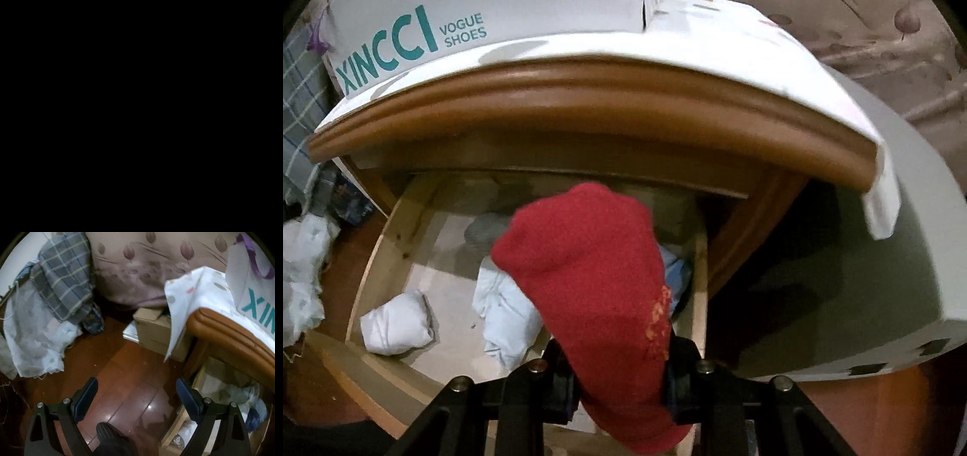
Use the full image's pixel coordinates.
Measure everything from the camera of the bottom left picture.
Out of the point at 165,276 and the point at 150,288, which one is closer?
the point at 165,276

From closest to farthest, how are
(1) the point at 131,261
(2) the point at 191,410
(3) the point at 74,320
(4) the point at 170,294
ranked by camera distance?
1. (2) the point at 191,410
2. (4) the point at 170,294
3. (1) the point at 131,261
4. (3) the point at 74,320

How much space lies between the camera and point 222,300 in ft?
0.354

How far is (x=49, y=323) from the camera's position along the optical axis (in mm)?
581

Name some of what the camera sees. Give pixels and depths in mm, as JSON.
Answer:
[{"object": "wooden floor", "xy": [120, 370], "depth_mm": 622}]

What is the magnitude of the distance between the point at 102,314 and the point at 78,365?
1.925 ft

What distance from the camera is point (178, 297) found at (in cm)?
34.7

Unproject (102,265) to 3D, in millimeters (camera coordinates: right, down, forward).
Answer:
(-208, -497, 464)

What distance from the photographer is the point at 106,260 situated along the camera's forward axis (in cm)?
42.1

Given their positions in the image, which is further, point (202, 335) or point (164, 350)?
point (164, 350)

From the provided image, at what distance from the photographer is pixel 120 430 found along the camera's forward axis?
0.418 meters

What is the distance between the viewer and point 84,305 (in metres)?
0.590

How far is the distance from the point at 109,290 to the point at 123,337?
358mm

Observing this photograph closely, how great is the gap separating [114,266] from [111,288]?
171 millimetres

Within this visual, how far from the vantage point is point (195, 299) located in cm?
13.6

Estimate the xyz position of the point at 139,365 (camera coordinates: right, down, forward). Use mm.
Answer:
(15, 95, 622)

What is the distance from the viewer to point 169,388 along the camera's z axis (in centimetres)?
51.6

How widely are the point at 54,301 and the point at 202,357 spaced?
0.889m
